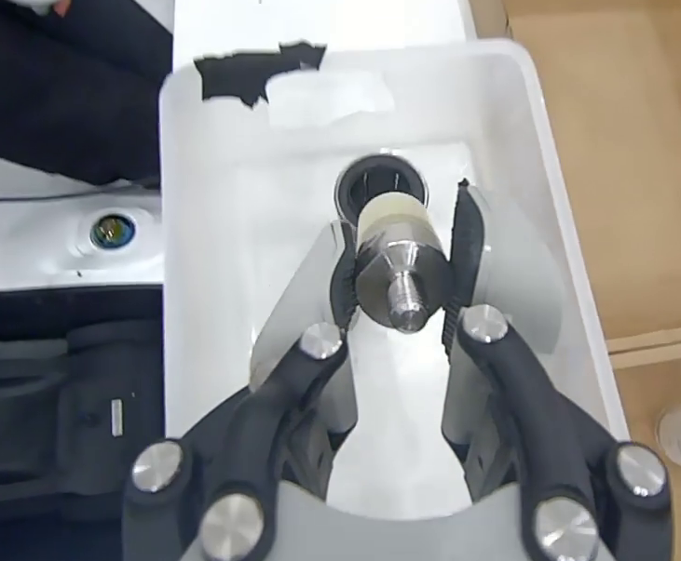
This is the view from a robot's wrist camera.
Input: The surface at (212, 205) — depth?
Output: 12.4 inches
Input: From the camera's point of view, is the surface at (651, 82) more than 30 inches away? Yes or no?
Output: No
Input: In this picture, how far from the camera is the surface at (547, 429)?
Output: 2.7 inches
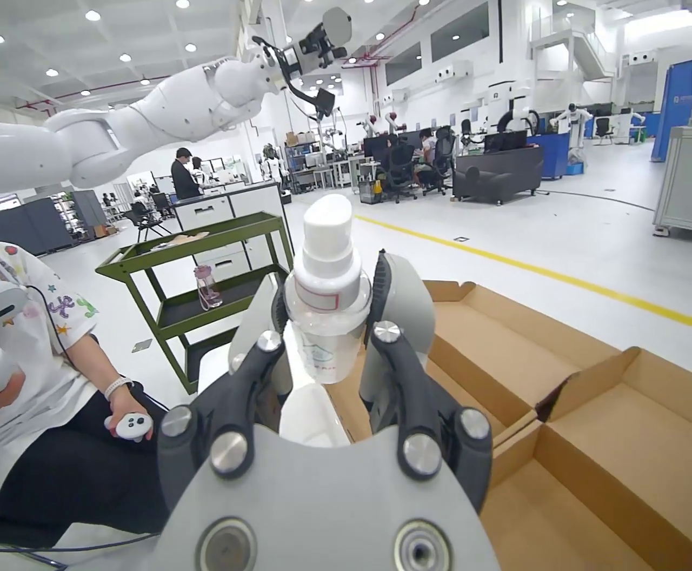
Input: The bottle @ (328, 313) — depth?
Output: 4.0 inches
Input: From the camera's point of view, is the surface at (445, 152) more than 300 inches away? Yes or no?
Output: No
Input: In this picture, how far from the camera is the surface at (478, 296)?
Output: 24.2 inches
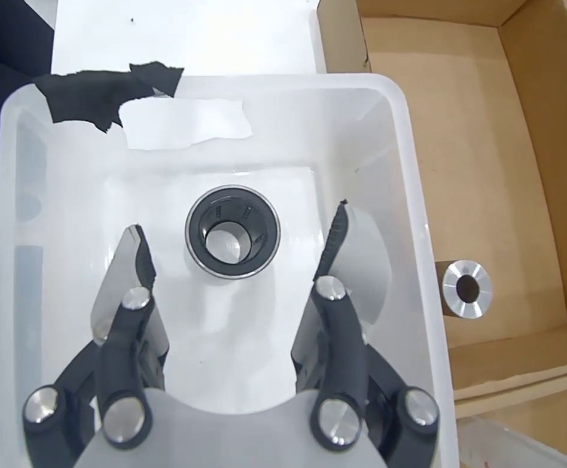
Input: The surface at (539, 375) — depth?
Output: 7.1 inches
Input: From the camera's point of view, is the white label @ (186, 122) more than 2.6 inches away? Yes or no?
Output: Yes
Input: In this picture, how far from the camera is the surface at (341, 87)?
Output: 5.8 inches
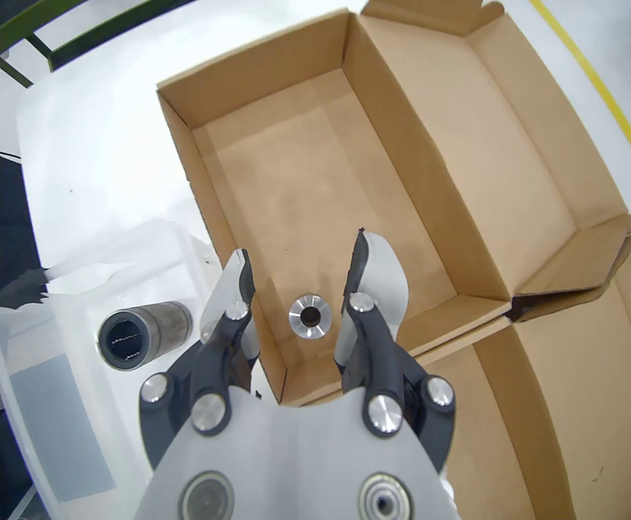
Input: The brown cardboard box @ (316, 162) — depth?
Output: 10.6 inches
Input: From the camera's point of view, is the dark bore @ (311, 317) more than 3.4 inches away? Yes or no?
Output: Yes
Input: In this picture, how far from the camera is the surface at (115, 334)?
Output: 7.8 inches
